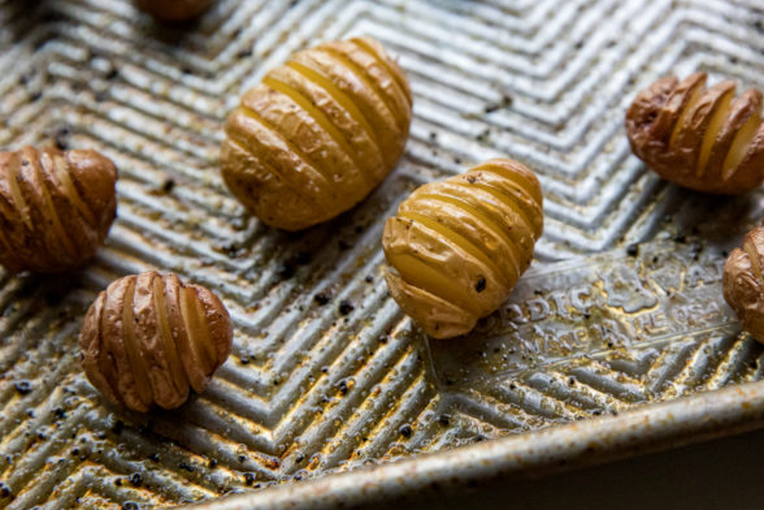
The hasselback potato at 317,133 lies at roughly 31.2 centimeters from the camera.
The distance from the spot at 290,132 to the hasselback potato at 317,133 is 0.6 centimeters.
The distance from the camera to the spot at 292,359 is 31.7 centimeters.
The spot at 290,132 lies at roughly 31.2 centimeters from the camera.
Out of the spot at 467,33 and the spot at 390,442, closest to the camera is the spot at 390,442.
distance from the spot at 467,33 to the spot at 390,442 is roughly 11.2 centimeters
